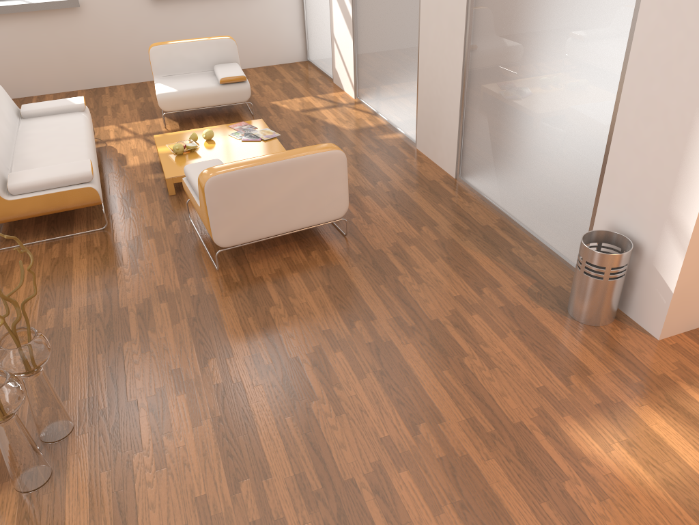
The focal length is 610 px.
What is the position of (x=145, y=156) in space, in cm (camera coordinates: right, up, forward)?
(-183, 95, 543)

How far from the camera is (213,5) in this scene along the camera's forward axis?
731cm

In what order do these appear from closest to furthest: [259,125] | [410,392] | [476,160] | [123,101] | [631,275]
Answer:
[410,392]
[631,275]
[476,160]
[259,125]
[123,101]

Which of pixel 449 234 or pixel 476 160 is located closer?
pixel 449 234

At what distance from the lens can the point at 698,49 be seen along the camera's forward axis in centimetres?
254

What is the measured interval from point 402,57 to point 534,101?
75.5 inches

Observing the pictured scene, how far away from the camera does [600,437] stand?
8.53 ft

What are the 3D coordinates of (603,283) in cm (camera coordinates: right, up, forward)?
(129, -11, 308)

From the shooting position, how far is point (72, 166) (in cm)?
420

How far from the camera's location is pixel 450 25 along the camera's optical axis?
438 cm

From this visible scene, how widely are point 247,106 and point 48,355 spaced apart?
14.8 ft

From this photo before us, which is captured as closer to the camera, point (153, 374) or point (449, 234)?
point (153, 374)

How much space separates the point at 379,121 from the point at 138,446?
419cm

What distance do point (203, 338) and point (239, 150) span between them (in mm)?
2265

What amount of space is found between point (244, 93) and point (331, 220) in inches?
107

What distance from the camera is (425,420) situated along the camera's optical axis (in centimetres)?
272

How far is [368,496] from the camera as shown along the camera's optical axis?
239 centimetres

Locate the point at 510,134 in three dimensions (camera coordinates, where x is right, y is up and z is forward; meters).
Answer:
(1.07, 0.84, 3.99)

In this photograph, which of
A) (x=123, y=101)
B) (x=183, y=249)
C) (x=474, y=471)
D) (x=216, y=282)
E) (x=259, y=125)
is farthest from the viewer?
(x=123, y=101)

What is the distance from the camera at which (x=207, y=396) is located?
2.89m

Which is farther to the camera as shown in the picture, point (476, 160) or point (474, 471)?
point (476, 160)

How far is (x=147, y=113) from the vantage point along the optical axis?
6.45 meters

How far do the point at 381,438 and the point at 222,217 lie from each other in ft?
5.48
